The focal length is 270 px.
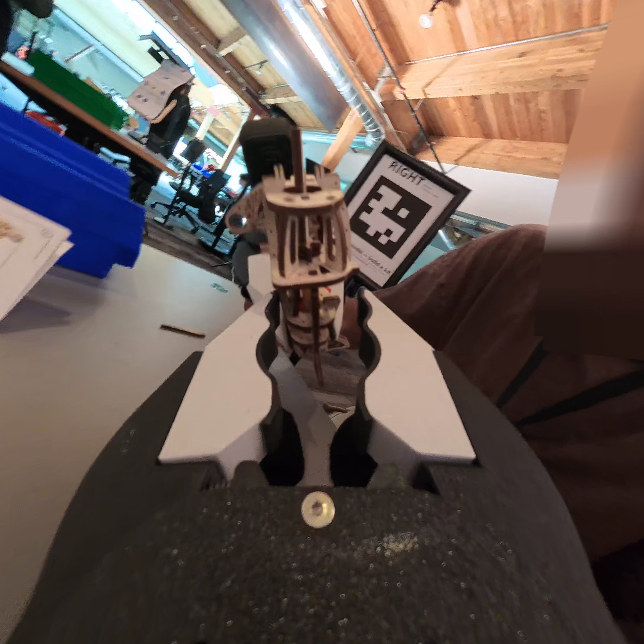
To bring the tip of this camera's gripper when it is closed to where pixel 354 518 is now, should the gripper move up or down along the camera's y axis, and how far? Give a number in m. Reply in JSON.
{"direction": "down", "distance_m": 0.050}

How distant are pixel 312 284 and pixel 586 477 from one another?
1.288 ft

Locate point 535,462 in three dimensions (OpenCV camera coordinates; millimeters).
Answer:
(48, 32, 61)

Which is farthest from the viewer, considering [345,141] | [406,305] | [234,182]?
[234,182]

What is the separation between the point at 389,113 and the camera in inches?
166.49

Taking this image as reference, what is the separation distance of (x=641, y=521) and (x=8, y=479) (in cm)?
49.0

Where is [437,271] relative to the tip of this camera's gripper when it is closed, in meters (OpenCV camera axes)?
(0.201, -0.073, 0.317)

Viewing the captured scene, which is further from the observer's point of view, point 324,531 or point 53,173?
point 53,173

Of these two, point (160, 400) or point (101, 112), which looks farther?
point (101, 112)

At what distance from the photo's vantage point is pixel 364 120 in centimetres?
372.6

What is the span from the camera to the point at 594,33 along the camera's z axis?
2.132 meters

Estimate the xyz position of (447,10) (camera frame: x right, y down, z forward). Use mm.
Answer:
(1242, -3071, 2664)

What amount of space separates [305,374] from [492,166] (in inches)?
152.78

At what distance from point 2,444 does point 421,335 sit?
0.482 m

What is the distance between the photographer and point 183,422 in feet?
0.228

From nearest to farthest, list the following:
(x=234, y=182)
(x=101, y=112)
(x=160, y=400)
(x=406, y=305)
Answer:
(x=160, y=400), (x=406, y=305), (x=101, y=112), (x=234, y=182)

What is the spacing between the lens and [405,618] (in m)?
0.038

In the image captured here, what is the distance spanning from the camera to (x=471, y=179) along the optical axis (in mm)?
3846

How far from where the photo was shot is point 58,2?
12.872 feet

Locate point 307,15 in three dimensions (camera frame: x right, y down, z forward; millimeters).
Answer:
(-150, -3154, 2778)

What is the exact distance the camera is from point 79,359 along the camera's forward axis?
0.682 feet

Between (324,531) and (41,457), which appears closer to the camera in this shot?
(324,531)

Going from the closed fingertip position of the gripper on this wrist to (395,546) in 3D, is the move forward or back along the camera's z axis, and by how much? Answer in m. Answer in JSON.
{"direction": "back", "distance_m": 0.107}

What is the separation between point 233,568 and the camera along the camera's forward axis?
0.043 meters

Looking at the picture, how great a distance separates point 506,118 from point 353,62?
2023 mm

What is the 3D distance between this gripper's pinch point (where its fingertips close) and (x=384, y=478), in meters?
0.107

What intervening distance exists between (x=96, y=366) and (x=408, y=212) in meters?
0.653
